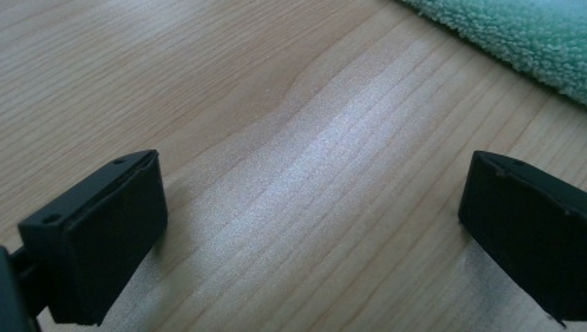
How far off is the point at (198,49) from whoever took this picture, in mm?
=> 123
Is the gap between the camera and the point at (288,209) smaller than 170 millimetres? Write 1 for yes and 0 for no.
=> 1
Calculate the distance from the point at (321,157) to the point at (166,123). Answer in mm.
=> 57
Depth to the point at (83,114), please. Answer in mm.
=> 110
